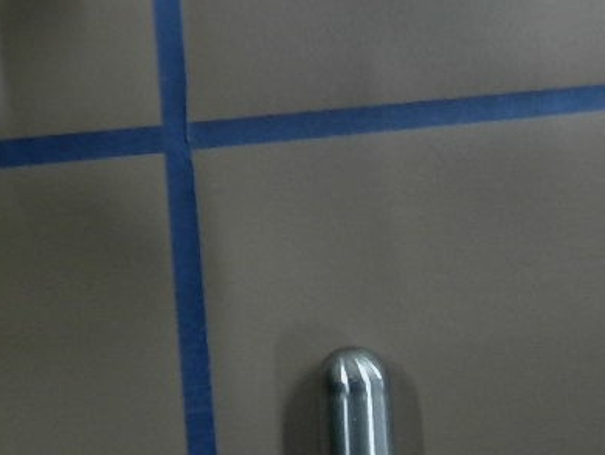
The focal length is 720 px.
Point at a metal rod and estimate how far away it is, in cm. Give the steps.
Location: (357, 385)
Edge pixels: (326, 424), (390, 420)
Apparent span = sqrt((390 - 326)**2 + (424 - 420)**2) = 64 px
Actual span ~ 2.1 cm
Distance = focal length * actual span / apparent span = 720 * 2.1 / 64 = 23.6 cm
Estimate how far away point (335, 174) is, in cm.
25.7
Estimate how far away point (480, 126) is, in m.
0.26
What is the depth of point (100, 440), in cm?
24.1
